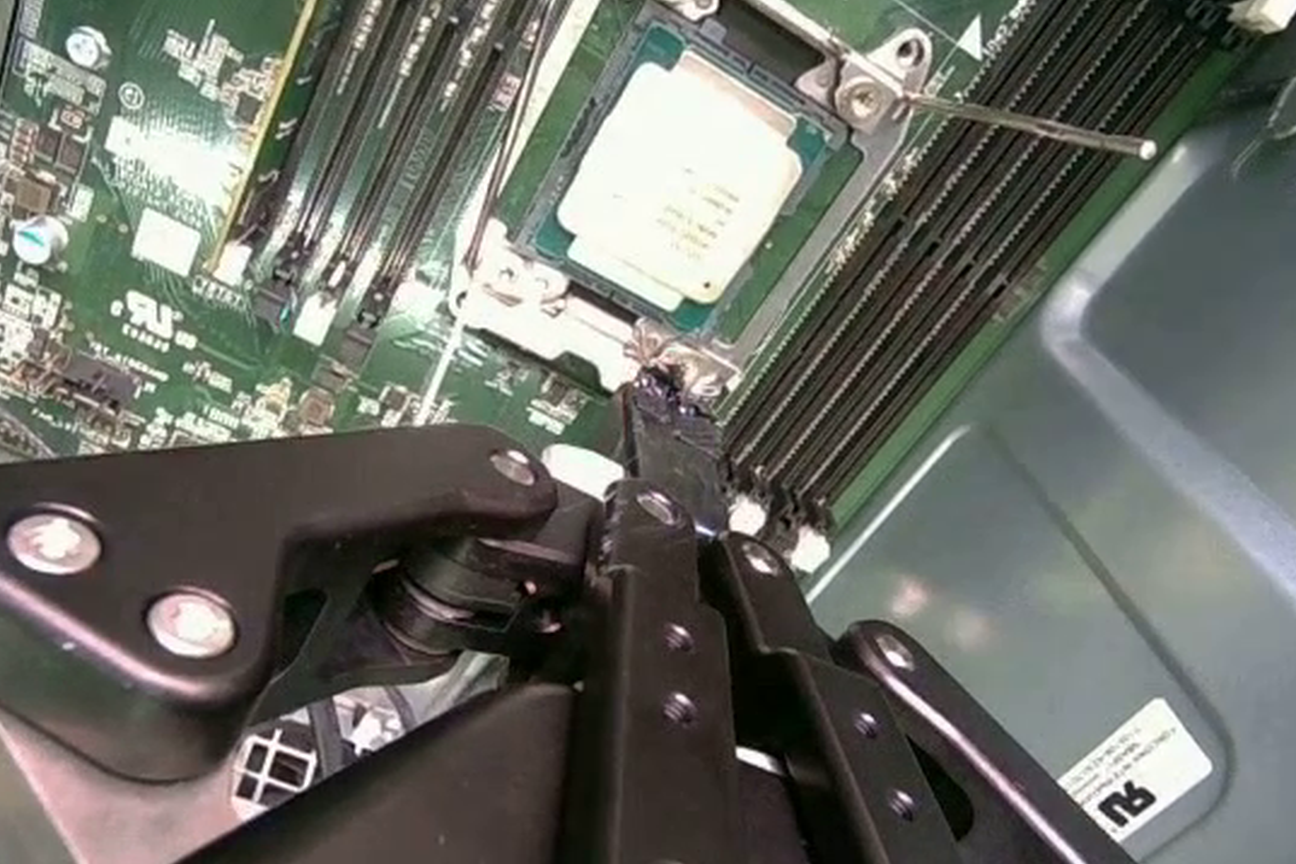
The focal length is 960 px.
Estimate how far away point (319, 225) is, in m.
0.21
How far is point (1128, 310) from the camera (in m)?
0.21
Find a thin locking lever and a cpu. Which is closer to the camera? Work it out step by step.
Thin locking lever: pixel (1104, 141), depth: about 14.2 cm
Cpu: pixel (686, 179), depth: about 20.3 cm
Depths: 14.2 < 20.3
Answer: thin locking lever
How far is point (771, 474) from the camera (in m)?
0.25
